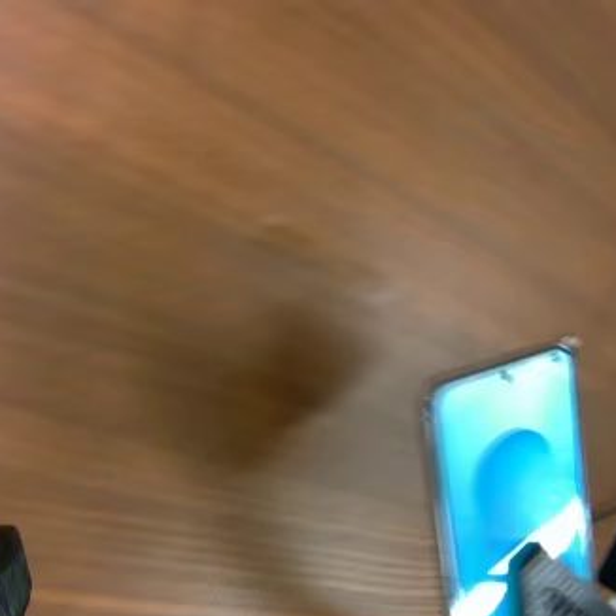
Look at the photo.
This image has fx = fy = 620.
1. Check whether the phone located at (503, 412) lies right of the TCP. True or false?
true
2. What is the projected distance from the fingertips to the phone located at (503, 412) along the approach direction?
11.7cm
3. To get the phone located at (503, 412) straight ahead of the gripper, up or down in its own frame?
down
